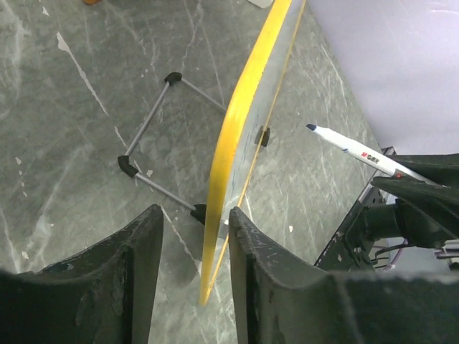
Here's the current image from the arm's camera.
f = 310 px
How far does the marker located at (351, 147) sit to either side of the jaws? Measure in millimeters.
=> Around 98 mm to the right.
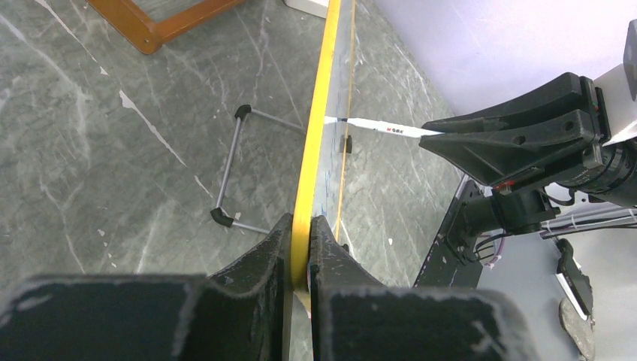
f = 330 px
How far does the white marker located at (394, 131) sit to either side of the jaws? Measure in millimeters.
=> Around 77 mm to the right.
